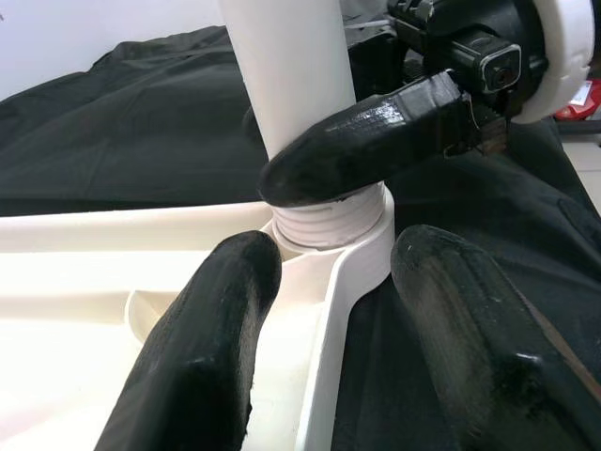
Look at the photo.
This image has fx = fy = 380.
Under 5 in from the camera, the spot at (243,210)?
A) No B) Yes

A

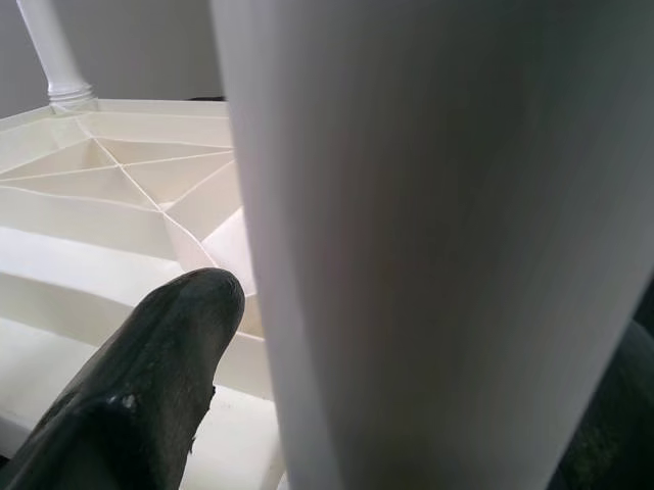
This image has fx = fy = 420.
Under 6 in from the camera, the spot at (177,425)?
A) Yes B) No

A

